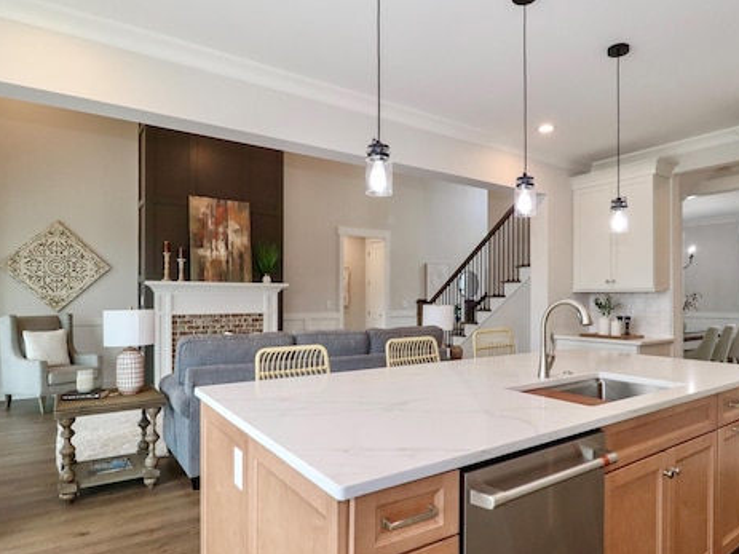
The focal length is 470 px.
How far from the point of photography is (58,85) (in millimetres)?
2695

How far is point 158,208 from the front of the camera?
20.6 feet

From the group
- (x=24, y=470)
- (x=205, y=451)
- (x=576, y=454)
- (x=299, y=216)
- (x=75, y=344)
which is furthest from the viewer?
(x=299, y=216)

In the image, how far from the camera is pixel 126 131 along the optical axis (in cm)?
678

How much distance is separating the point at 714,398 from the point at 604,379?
1.57 feet

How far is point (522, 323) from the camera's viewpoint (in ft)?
19.7

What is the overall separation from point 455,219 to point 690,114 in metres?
5.44

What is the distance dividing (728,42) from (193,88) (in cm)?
320

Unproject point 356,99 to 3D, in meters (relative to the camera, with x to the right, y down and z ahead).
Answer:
(-0.08, -1.29, 3.57)

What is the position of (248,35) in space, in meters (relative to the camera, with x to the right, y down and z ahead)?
(-0.68, -1.38, 2.86)

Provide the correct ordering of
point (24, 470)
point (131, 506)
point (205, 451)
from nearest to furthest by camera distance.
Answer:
point (205, 451) → point (131, 506) → point (24, 470)

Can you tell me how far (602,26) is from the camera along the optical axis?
2.61 m

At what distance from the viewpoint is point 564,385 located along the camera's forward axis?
2157 mm

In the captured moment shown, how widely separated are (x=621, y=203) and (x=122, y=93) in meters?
3.05

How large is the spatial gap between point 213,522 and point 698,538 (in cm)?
196

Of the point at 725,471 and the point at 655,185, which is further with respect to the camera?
the point at 655,185

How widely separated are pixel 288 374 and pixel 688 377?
7.00 feet

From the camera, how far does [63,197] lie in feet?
21.1

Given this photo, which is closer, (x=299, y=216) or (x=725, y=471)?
(x=725, y=471)

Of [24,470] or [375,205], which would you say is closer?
[24,470]

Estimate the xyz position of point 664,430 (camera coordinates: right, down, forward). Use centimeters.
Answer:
(111, 58, 168)

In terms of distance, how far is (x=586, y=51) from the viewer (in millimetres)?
2881

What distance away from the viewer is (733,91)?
3349 mm
